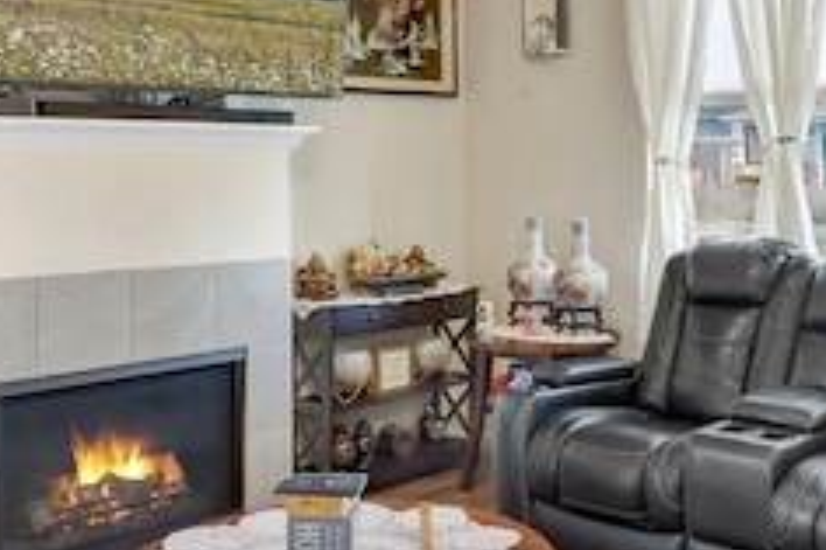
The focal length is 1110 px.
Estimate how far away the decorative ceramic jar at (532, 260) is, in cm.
463.3
